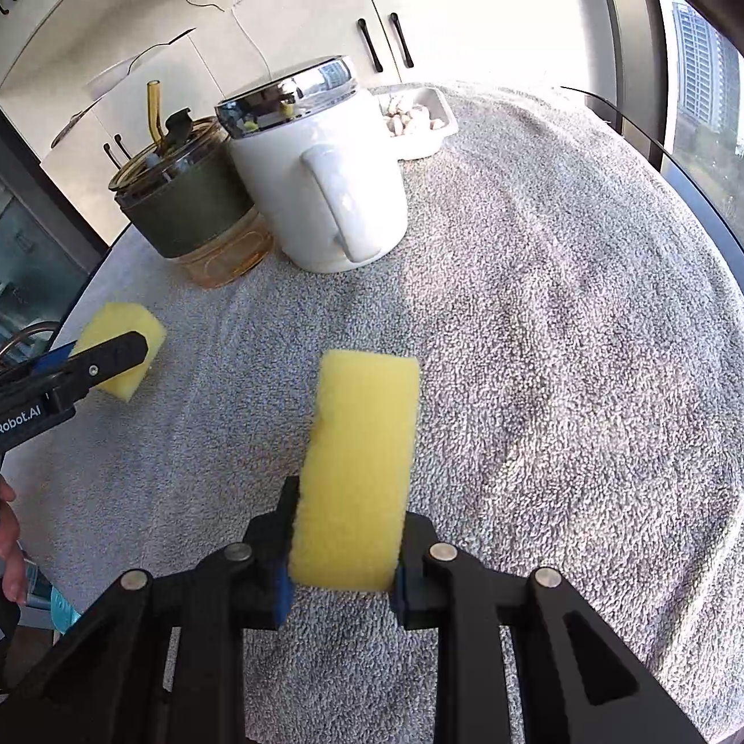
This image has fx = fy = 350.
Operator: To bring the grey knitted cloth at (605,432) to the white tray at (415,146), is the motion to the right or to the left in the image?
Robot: Left.
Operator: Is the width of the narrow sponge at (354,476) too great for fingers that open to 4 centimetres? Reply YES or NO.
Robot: NO.
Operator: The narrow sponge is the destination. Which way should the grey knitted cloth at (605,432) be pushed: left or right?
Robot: Left.
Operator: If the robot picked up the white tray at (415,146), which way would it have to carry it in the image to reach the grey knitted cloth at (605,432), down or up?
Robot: Down.
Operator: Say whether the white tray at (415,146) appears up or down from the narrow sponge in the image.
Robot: Up.
